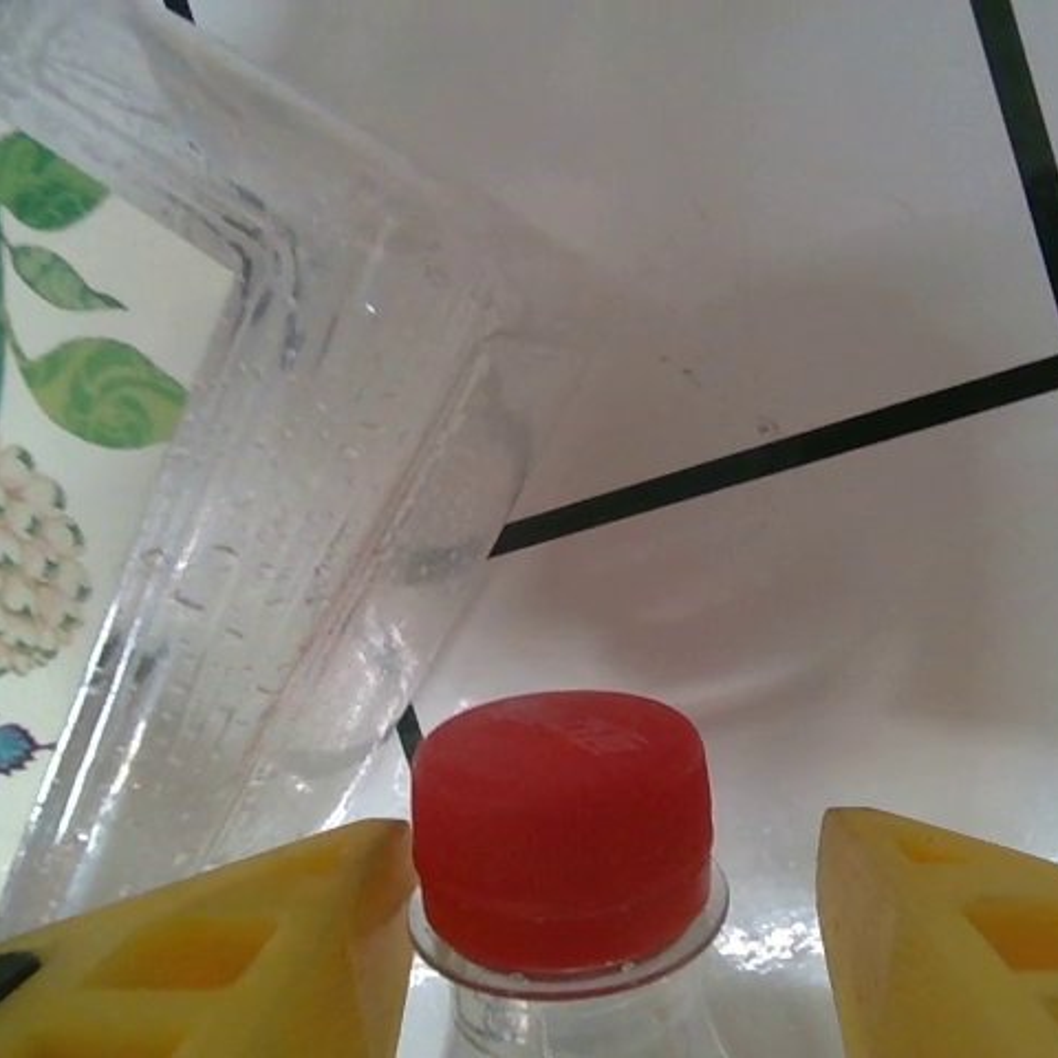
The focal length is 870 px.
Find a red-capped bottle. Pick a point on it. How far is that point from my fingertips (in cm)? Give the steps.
Where the fingertips would meet: at (613, 859), depth ~ 9.3 cm
Red-capped bottle: at (567, 909), depth ~ 8.1 cm
Forward = object depth - fingertip depth = 8.1 - 9.3 = -1.2 cm
Right of the fingertips ~ -0.5 cm
Down from the fingertips ~ 0.0 cm
Total distance = sqrt(forward**2 + right**2 + down**2) = sqrt((-1.2)**2 + (-0.5)**2 + 0.0**2) = 1.3 cm
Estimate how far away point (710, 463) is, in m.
0.112
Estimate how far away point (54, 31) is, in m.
0.130
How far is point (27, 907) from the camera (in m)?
0.079
